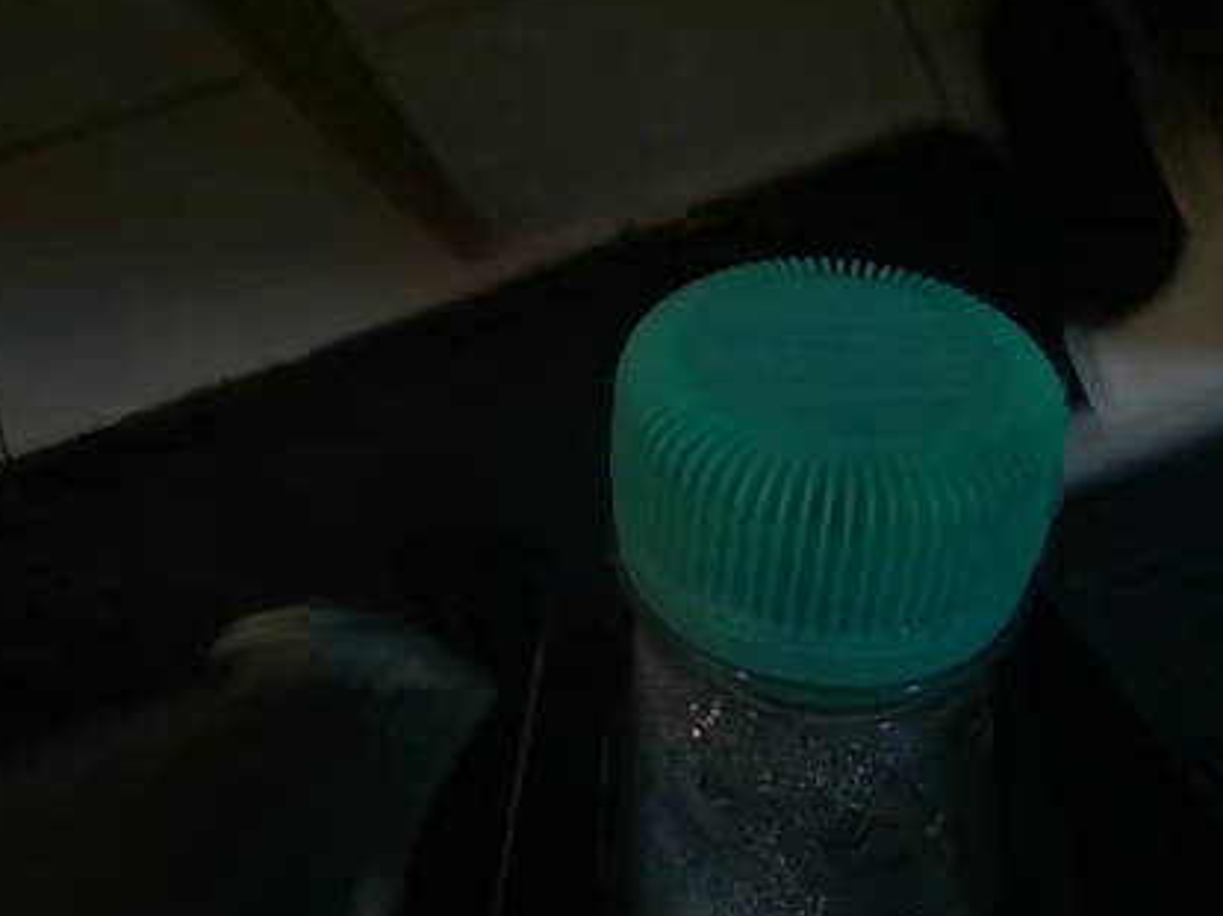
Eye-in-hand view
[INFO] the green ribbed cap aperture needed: 2.8 cm
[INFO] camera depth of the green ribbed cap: 6.9 cm
